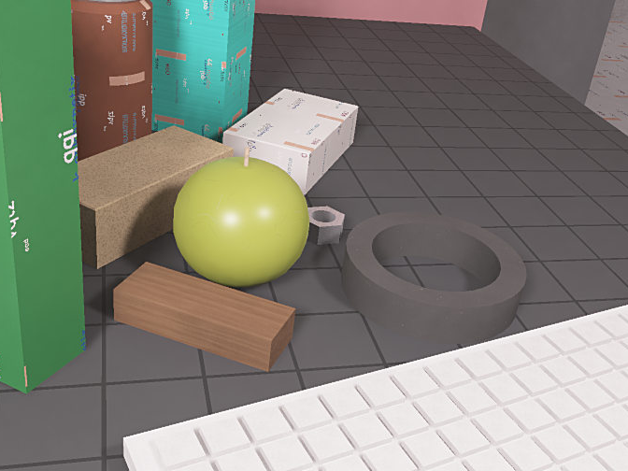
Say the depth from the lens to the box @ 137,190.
44.6 centimeters

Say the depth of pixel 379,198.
56.0 centimeters

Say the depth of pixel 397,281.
41.9 centimeters

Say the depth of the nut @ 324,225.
48.7 centimeters

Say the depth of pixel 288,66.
80.3 centimeters

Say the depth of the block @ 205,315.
38.2 centimeters

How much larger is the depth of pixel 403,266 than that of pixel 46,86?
18.1 centimeters

